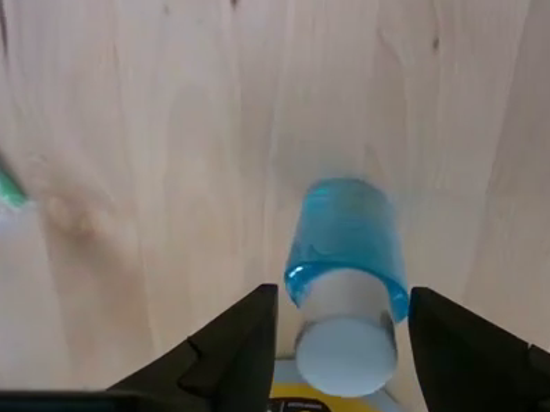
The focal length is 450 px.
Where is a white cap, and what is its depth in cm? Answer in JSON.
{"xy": [347, 354], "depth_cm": 9.6}
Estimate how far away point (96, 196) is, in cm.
19.0
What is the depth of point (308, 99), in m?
0.16
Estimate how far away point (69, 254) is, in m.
0.20
